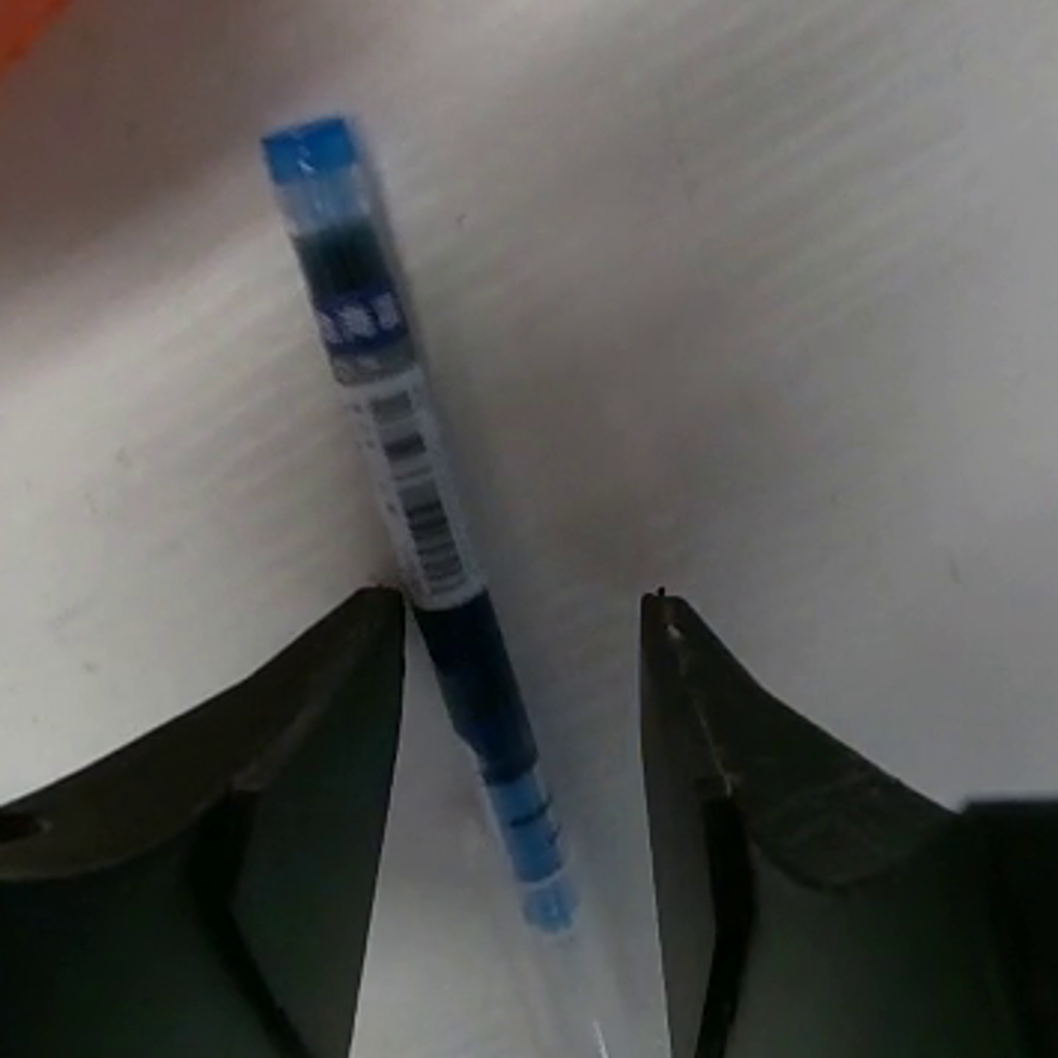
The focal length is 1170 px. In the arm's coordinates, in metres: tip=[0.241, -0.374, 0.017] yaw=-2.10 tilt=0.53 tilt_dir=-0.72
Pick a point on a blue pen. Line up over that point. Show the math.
Blue pen: pixel (374, 362)
Spot straight below the gripper: (514, 604)
Offset right in the image ≈ -0.016 m
Offset up in the image ≈ 0.035 m
Image right, in the arm's axes = (cos(yaw), sin(yaw)) = (cos(-2.10), sin(-2.10)) = (-0.505, -0.863)
Image up, in the arm's axes = (-sin(yaw), cos(yaw)) = (0.863, -0.505)
Move = offset right · image right + offset up · image up = -0.016 · (-0.505, -0.863) + 0.035 · (0.863, -0.505) = (0.038, -0.004) m
New position = tip + move = (0.241, -0.374) + (0.038, -0.004) = (0.279, -0.378) m
Length of the move = √(0.038² + (-0.004)²) = 0.038 m
Lined up before the move (within 0.02 m)? 0.038 ≥ 0.02, so no
